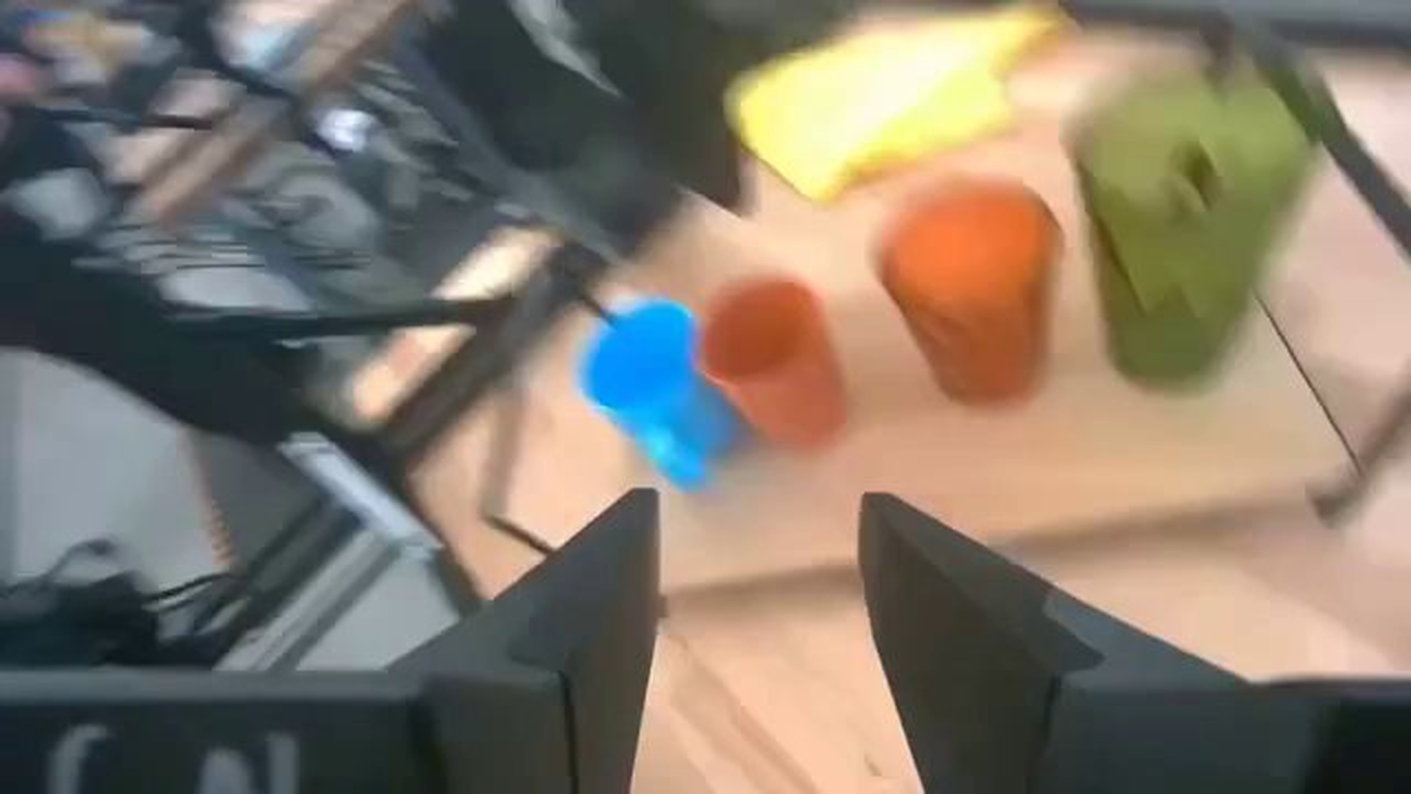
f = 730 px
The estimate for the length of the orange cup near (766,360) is 4.6 inches.
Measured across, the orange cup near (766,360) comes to 2.9 inches.
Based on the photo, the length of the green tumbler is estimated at 5.4 inches.
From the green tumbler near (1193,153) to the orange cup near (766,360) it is 9.6 inches.
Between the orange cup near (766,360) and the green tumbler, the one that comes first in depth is the green tumbler.
